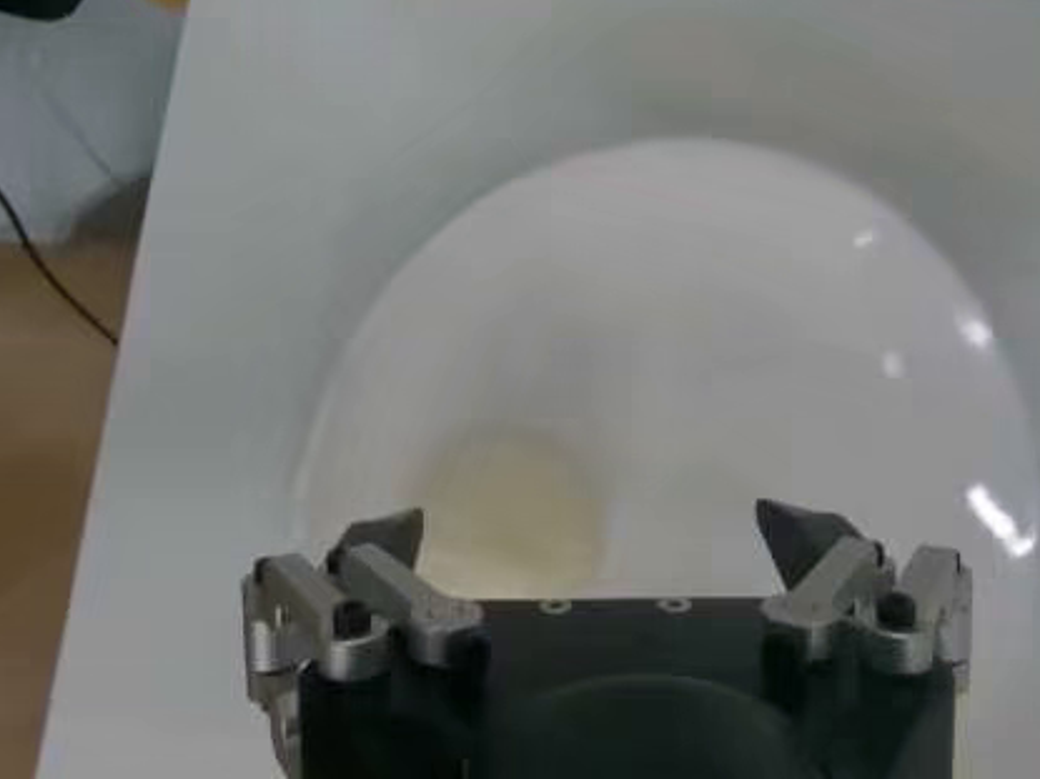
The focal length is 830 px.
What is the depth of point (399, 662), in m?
0.151
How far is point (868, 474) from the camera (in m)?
0.364
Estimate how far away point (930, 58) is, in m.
0.374
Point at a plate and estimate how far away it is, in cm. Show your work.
Position in the image: (755, 331)
Opposite edges: (353, 338), (1026, 427)
Apparent size = √((1026 - 353)² + (427 - 338)²) = 679 px
Physical size ≈ 28.7 cm
Distance from the camera = focal length × physical size / apparent size = 830 × 28.7 / 679 = 35.1 cm
